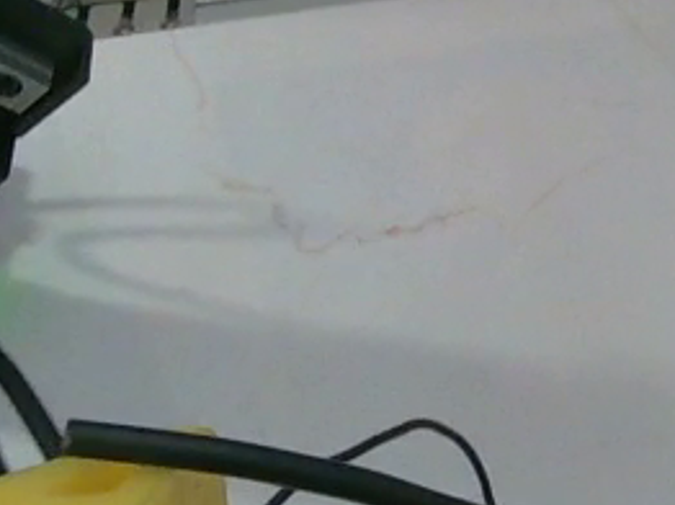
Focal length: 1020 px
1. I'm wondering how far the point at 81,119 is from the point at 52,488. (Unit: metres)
0.504 metres
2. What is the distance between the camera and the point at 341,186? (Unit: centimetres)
50.1 centimetres
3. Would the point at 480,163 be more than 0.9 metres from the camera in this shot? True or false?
False
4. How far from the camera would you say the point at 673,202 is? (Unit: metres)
0.463 metres
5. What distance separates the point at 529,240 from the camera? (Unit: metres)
0.459 metres
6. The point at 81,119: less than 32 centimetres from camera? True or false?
False
